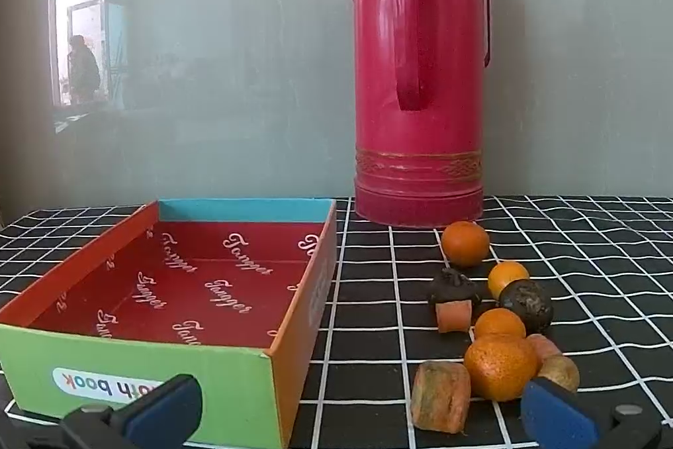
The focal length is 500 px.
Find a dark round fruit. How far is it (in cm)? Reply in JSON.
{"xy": [521, 296], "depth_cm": 31.3}
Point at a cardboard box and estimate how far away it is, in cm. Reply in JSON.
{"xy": [216, 290], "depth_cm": 37.7}
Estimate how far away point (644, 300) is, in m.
0.35
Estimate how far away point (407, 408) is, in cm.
24.9
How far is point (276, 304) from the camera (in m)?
0.35
